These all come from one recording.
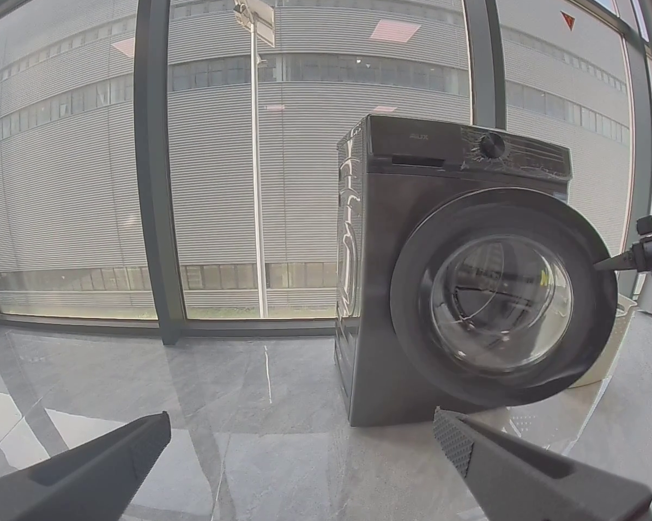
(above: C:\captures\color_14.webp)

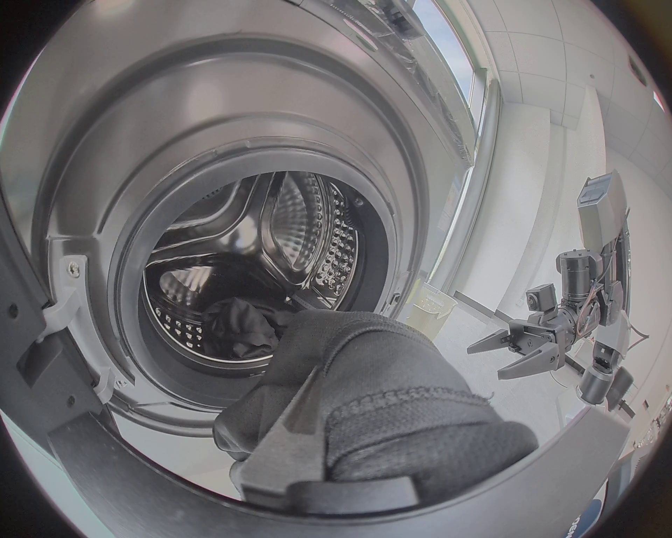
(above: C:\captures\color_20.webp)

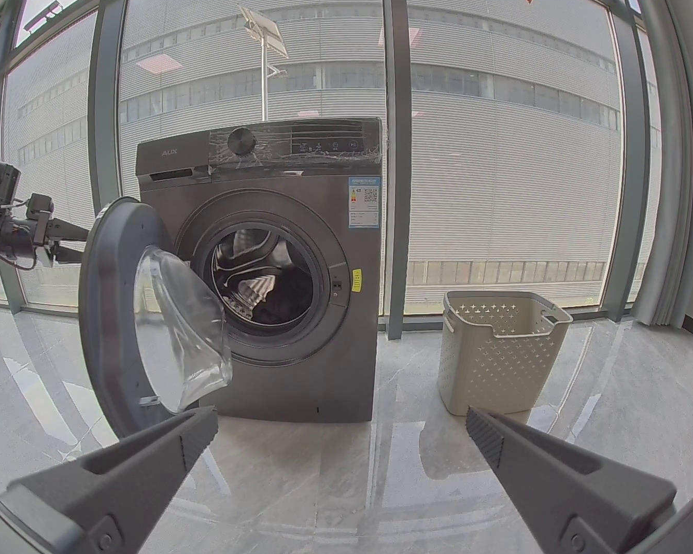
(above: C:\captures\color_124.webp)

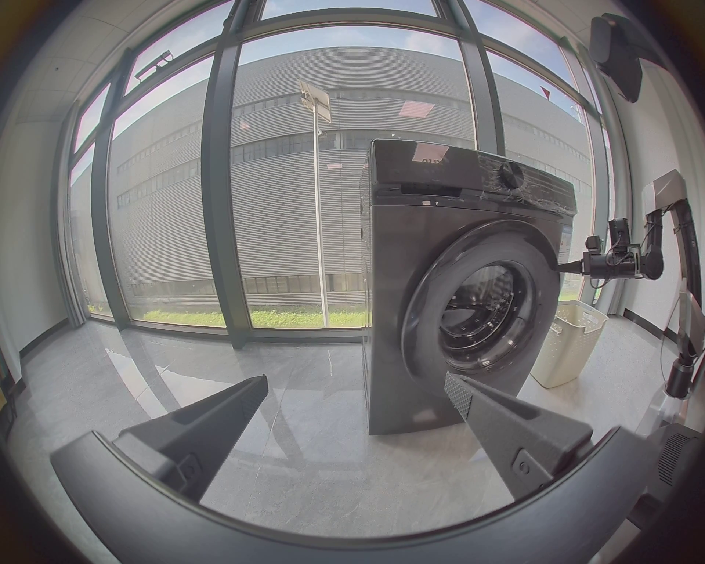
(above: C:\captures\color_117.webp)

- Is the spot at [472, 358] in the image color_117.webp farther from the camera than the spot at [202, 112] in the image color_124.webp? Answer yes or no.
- no
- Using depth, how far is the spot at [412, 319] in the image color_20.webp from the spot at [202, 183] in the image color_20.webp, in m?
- 0.689 meters
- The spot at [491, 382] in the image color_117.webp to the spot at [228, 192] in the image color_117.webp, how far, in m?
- 1.431 meters
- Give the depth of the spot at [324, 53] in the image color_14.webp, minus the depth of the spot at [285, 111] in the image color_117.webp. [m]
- 0.287 meters
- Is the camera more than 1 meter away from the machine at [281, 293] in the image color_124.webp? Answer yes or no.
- no
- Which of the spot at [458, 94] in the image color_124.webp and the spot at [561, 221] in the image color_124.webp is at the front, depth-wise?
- the spot at [458, 94] in the image color_124.webp
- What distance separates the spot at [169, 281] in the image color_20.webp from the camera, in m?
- 0.309 meters
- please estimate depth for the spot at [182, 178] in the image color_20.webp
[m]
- 0.076 meters
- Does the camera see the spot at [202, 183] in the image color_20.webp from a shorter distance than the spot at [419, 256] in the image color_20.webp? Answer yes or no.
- yes
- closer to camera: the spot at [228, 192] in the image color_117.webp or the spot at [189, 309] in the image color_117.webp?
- the spot at [228, 192] in the image color_117.webp
